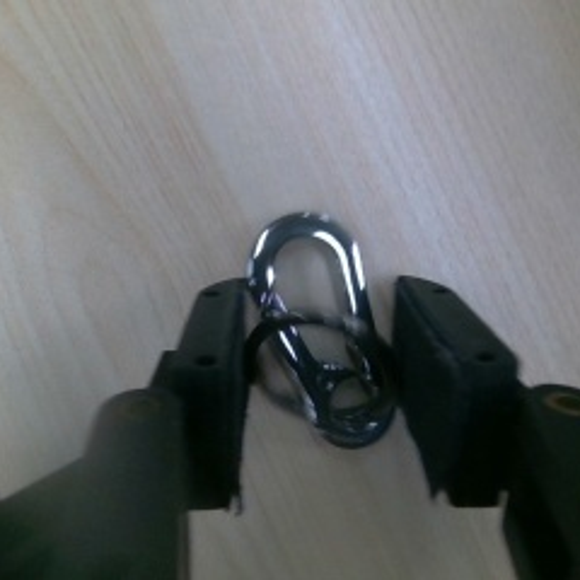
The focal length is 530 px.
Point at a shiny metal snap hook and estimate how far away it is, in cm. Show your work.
Position in the image: (351, 426)
Opposite edges: (281, 217), (340, 446)
Span in pixels = √((340 - 281)² + (446 - 217)²) = 236 px
True span ≈ 5.0 cm
Distance = focal length × true span / span in pixels = 530 × 5.0 / 236 = 11.2 cm
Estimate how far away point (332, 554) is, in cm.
11.5
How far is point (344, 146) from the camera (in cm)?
11.0
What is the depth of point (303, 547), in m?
0.116
